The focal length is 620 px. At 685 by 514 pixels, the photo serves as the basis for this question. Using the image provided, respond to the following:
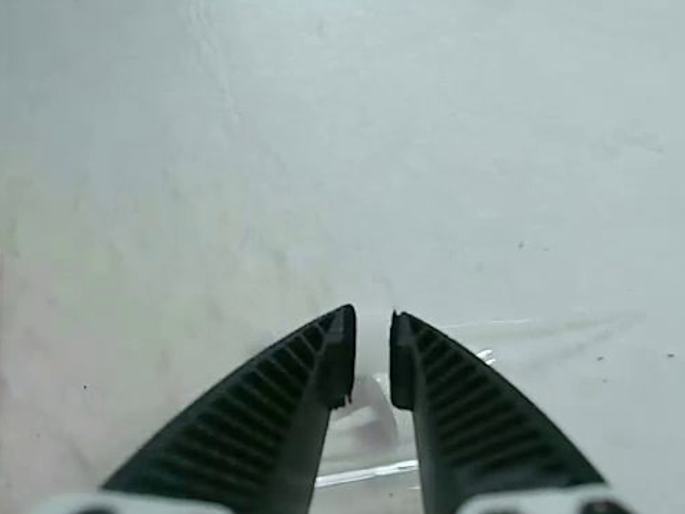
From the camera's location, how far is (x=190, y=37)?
350 mm

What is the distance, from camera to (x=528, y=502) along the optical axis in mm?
77

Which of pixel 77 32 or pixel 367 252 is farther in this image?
pixel 77 32

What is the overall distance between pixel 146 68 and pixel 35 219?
109 millimetres

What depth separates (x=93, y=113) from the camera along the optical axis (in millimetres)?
308

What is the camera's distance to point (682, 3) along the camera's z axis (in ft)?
1.262

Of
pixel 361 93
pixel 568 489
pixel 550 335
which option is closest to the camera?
pixel 568 489

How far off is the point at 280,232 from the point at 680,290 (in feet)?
0.539

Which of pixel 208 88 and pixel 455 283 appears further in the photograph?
pixel 208 88

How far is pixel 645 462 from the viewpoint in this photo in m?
0.199

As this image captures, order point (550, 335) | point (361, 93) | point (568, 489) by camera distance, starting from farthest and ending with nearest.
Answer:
1. point (361, 93)
2. point (550, 335)
3. point (568, 489)

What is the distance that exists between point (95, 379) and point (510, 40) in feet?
0.921

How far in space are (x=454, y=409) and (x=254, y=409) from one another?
32 mm

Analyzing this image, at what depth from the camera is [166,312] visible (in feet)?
0.782

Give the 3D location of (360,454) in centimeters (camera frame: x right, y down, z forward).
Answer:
(0.6, 6.3, 20.3)

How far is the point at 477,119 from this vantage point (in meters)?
0.308

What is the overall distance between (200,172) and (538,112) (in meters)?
0.171

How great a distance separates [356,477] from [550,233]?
0.131 meters

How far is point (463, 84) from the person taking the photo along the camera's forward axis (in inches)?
12.85

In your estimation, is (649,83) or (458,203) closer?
(458,203)

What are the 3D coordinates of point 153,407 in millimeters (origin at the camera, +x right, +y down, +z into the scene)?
(-62, 49, 215)

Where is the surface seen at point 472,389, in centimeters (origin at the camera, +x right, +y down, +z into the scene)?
(2.2, 2.3, 10.6)

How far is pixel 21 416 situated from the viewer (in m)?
0.213
